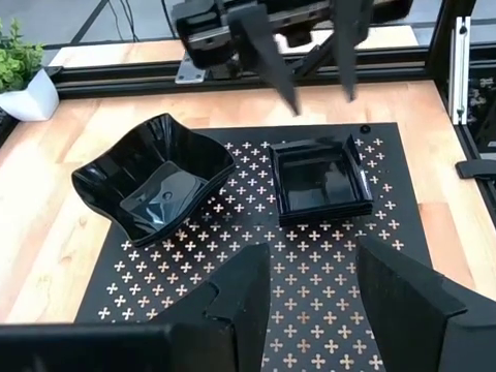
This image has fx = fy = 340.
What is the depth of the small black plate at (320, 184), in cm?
23.8
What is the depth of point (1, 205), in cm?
47.1
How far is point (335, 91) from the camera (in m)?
0.567
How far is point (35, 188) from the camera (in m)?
0.486
